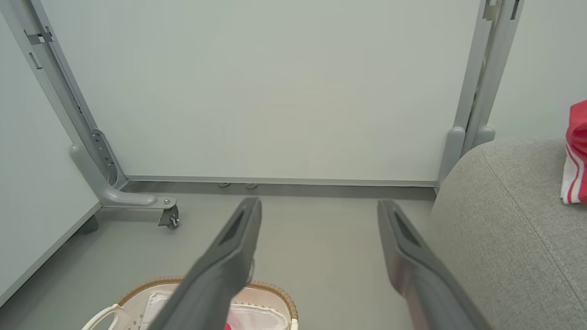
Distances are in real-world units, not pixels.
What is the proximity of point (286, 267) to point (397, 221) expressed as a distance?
2.011 feet

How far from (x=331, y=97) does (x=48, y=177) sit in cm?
68.2

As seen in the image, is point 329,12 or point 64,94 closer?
point 329,12

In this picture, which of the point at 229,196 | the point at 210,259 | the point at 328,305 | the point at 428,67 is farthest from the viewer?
the point at 229,196

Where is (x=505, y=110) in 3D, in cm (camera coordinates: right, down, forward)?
(49.0, -12.6, 64.6)

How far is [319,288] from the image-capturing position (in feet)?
1.988

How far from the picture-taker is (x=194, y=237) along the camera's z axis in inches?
30.73

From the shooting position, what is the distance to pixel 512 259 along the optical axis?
0.912ft

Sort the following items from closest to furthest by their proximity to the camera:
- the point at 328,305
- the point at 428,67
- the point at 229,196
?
the point at 328,305
the point at 428,67
the point at 229,196

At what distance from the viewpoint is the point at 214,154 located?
0.841 metres

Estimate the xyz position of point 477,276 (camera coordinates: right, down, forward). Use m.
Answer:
(0.215, 0.130, 0.318)

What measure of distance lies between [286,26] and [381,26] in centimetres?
19.9

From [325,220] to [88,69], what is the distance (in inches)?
28.55

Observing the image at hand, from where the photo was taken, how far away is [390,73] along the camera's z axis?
0.651m

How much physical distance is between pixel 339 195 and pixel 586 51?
646 millimetres

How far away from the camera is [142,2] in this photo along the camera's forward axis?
2.161 feet

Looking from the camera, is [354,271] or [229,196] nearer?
[354,271]

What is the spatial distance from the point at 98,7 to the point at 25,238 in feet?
1.754

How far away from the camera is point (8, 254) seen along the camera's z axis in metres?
0.589

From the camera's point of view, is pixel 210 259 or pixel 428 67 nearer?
pixel 210 259

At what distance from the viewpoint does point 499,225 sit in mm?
314

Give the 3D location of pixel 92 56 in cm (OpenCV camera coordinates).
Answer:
(-49.6, -26.9, 74.3)

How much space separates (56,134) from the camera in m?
0.700
